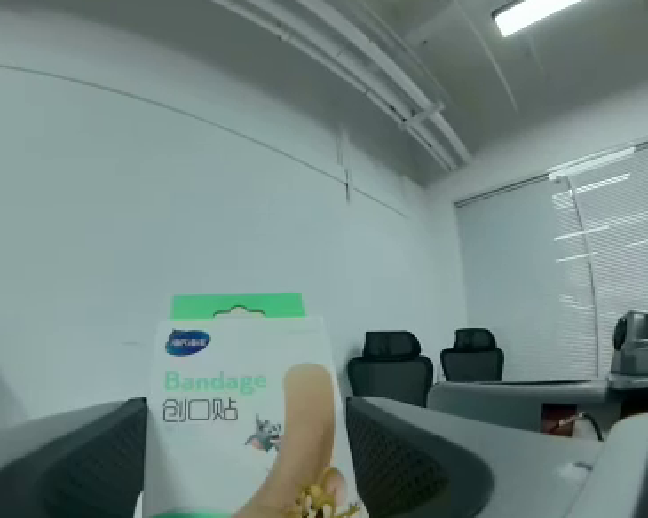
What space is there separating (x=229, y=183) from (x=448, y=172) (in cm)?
255.0

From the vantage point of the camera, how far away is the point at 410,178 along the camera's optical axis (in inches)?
114.64

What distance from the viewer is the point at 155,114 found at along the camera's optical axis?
1.00 meters

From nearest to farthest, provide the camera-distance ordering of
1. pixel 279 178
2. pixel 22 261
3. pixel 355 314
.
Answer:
pixel 22 261 < pixel 279 178 < pixel 355 314

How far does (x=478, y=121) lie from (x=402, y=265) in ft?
6.34

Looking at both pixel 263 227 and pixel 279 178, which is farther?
pixel 279 178

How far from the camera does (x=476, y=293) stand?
2516 mm

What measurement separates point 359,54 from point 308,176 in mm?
916

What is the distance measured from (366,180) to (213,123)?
1318 mm

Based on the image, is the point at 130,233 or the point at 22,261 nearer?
the point at 22,261

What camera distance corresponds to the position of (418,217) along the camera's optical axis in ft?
9.15

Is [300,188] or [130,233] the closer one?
[130,233]

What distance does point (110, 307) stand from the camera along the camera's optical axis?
0.73 m

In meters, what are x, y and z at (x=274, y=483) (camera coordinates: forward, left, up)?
(0.068, 0.012, -0.071)

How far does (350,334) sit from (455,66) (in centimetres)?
305.5

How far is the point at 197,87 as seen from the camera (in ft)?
3.96

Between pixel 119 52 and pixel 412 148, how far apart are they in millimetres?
3132

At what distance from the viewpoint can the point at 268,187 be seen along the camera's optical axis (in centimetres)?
140.9

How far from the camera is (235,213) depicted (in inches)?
47.87

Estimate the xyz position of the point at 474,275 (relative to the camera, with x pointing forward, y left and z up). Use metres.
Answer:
(2.563, -1.468, -0.148)

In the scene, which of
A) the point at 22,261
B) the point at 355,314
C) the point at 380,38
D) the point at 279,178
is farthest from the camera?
the point at 380,38

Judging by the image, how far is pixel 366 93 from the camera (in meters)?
1.82

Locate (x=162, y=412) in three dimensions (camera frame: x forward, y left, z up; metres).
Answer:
(0.071, 0.052, -0.053)
